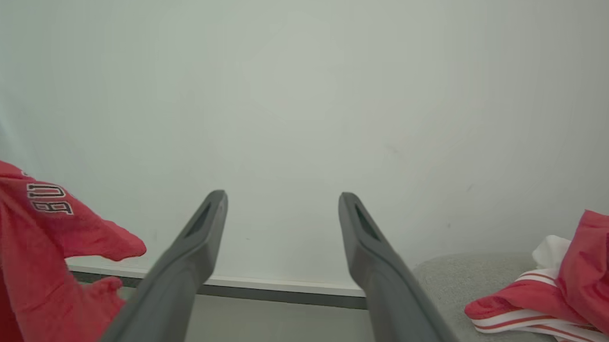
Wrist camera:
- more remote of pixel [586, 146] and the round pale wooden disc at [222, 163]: No round pale wooden disc in this image
- distance camera to the garment at [25, 252] (millimetres): 179
- distance from pixel [118, 268] to pixel [538, 167] (millimetres): 1051
